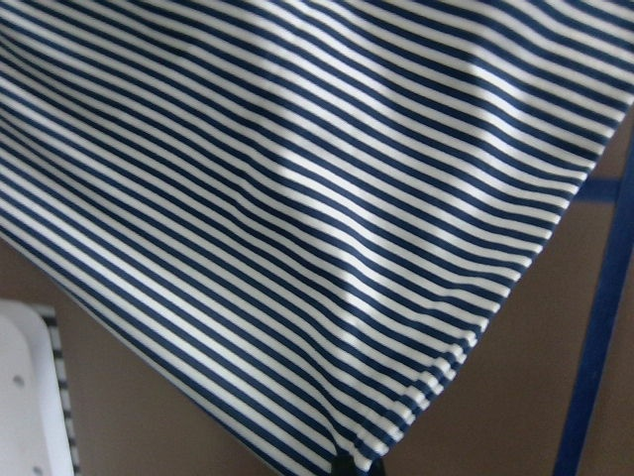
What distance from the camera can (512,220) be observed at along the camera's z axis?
0.648 ft

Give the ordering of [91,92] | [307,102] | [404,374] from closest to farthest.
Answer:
1. [404,374]
2. [307,102]
3. [91,92]

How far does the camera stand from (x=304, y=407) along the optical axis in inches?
7.45

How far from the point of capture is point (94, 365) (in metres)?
0.256

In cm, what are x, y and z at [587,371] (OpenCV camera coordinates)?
(12.0, 6.0, 20.3)

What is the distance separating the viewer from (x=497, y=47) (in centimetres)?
19.8

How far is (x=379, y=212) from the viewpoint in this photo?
200 millimetres

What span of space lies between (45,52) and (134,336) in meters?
0.150

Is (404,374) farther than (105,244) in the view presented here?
No

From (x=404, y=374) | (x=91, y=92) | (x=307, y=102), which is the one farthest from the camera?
(x=91, y=92)

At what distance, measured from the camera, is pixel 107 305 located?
0.212 meters

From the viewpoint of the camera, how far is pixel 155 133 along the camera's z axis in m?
0.220

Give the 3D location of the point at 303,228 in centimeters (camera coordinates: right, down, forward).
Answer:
(-0.6, -0.3, 19.7)

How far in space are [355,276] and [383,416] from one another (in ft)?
0.185

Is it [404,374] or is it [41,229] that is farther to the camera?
[41,229]

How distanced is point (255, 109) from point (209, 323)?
0.098 meters

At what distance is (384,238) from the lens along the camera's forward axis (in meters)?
0.198

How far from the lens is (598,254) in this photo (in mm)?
194

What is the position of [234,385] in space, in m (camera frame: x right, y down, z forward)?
(-0.036, 0.063, 0.194)

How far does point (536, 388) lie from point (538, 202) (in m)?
0.085

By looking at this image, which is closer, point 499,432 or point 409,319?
point 409,319

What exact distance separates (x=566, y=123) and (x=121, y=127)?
0.668ft

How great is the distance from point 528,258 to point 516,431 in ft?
0.283
